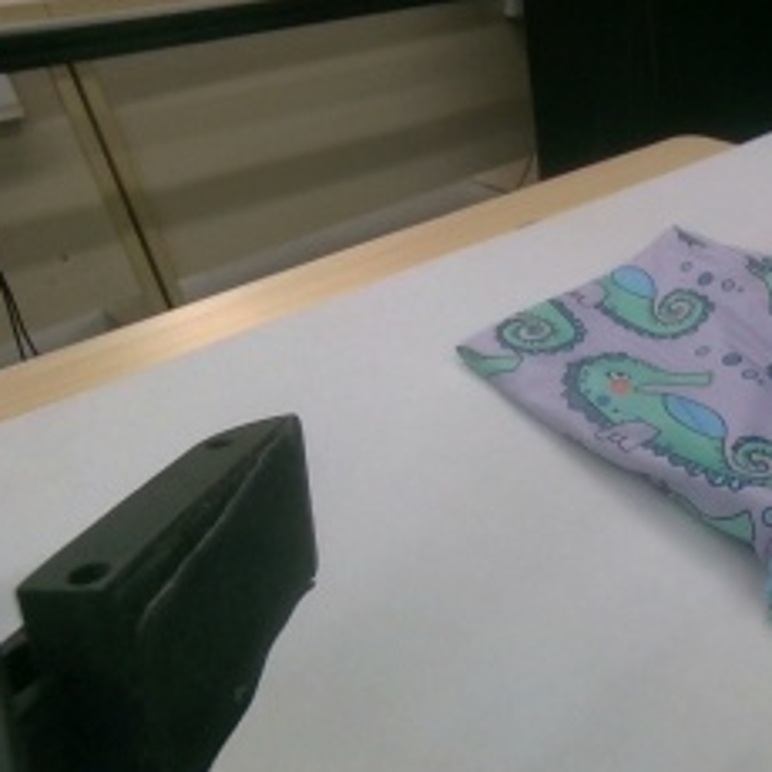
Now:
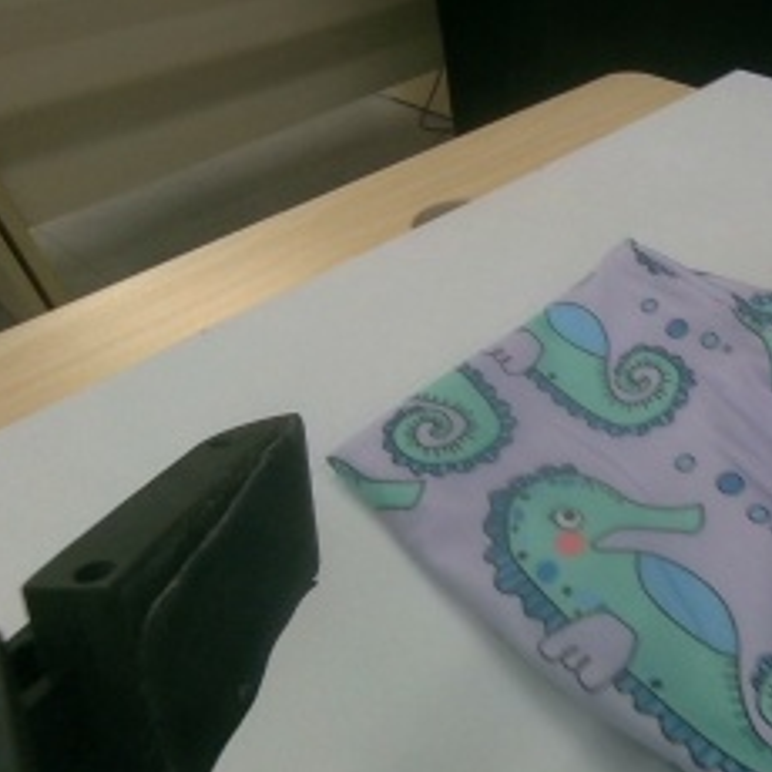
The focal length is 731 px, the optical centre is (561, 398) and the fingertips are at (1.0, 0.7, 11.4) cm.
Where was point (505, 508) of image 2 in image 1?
[576, 370]
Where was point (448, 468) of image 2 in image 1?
[538, 351]
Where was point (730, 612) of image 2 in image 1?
[723, 420]
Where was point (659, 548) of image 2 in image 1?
[679, 392]
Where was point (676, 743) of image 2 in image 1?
[677, 465]
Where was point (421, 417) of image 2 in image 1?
[521, 324]
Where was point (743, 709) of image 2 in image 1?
[724, 459]
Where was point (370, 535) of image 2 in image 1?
[481, 389]
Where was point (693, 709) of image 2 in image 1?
[691, 456]
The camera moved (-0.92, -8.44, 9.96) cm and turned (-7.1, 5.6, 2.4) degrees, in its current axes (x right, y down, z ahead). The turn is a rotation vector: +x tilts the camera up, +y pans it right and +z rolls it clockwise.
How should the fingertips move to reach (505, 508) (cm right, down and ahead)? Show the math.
In image 1: (576, 370)
Lens distortion: small
Without the rotation = (576, 370) rotated by (7.1, -5.6, -2.4) degrees = (501, 279)
Disparity in y = 279 - 508 = -229 px
Pixels from centre = 279 - 398 = -119 px
Depth = (focal length * move down - pixels from centre * move ahead) / disparity = (731 * (-8.44) - (-119) * 9.96) / (-229) = (-6169.64 - (-1185.24)) / (-229) = -4984.4 / (-229) = 21.8 cm
Right of the camera = (x - centre x) * depth / focal length = (505 - 561) * 21.8 / 731 = -1.7 cm
Down from the camera = (y - centre y) * depth / focal length = (508 - 398) * 21.8 / 731 = 3.3 cm
From the fingertips = (right, down, depth) - fingertips = (-1.7, 3.3, 21.8) - (1.0, 0.7, 11.4) = (-2.7, 2.6, 10.4) cm
Would the fingertips close on that exact spot? no
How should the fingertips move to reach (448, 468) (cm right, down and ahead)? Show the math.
In image 1: (538, 351)
Lens distortion: small
Without the rotation = (538, 351) rotated by (7.1, -5.6, -2.4) degrees = (461, 261)
Disparity in y = 261 - 468 = -207 px
Pixels from centre = 261 - 398 = -137 px
Depth = (focal length * move down - pixels from centre * move ahead) / disparity = (731 * (-8.44) - (-137) * 9.96) / (-207) = (-6169.64 - (-1364.52)) / (-207) = -4805.12 / (-207) = 23.2 cm
Right of the camera = (x - centre x) * depth / focal length = (448 - 561) * 23.2 / 731 = -3.6 cm
Down from the camera = (y - centre y) * depth / focal length = (468 - 398) * 23.2 / 731 = 2.2 cm
From the fingertips = (right, down, depth) - fingertips = (-3.6, 2.2, 23.2) - (1.0, 0.7, 11.4) = (-4.6, 1.5, 11.8) cm
Would the fingertips close on that exact spot? no
